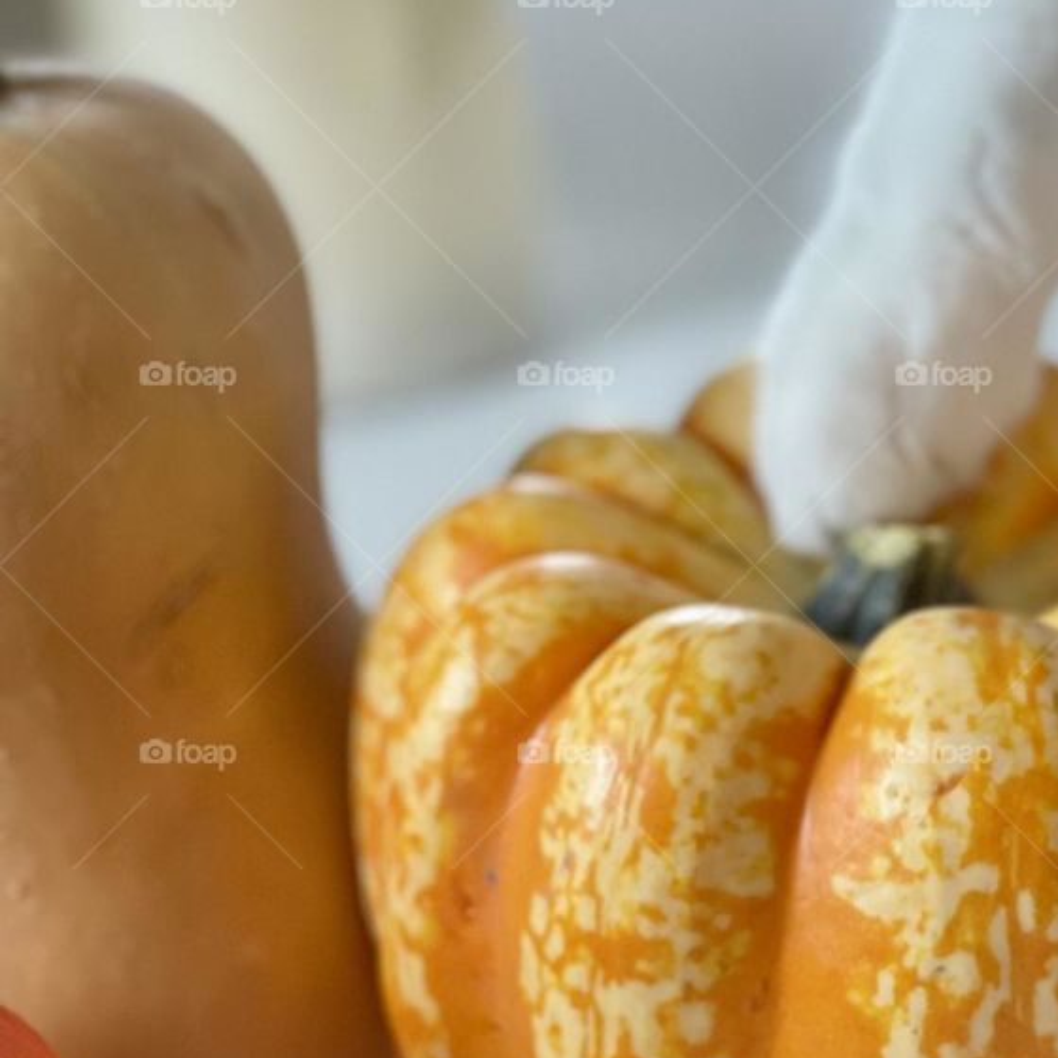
Question: Could you tell me how far apart the orange and white pumpkin located at (892, 871) and the pumpkin stem located at (883, 580) really are?
Answer: Around 49 mm.

Question: So how far away from us is the pumpkin stem located at (883, 580) in this picture?
Answer: Around 431 mm.

Question: Depth to the orange and white pumpkin located at (892, 871), please.
Answer: Around 392 mm.

